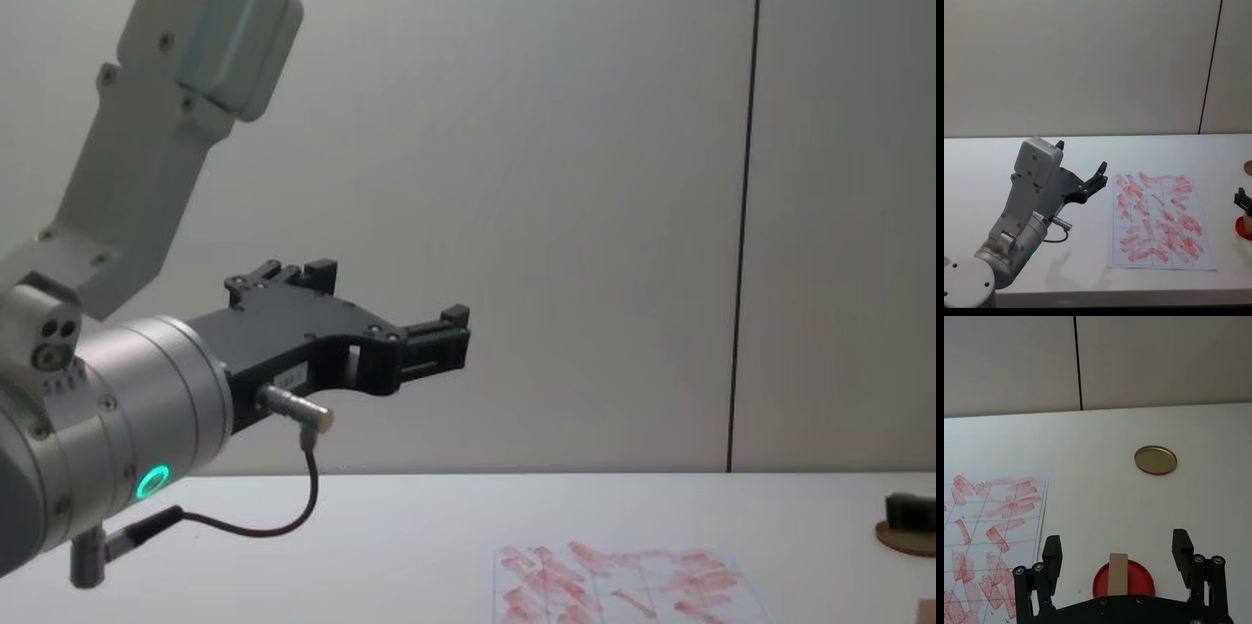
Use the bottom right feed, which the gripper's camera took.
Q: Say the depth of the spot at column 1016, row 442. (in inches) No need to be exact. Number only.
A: 18
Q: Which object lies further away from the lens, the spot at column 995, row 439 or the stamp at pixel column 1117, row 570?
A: spot at column 995, row 439
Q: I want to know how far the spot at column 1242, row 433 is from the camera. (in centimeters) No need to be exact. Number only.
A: 46
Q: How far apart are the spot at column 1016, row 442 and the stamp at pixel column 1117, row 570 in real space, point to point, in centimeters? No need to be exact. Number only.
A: 30
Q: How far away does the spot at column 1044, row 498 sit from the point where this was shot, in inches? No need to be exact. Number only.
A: 14
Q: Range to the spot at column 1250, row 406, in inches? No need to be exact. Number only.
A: 21
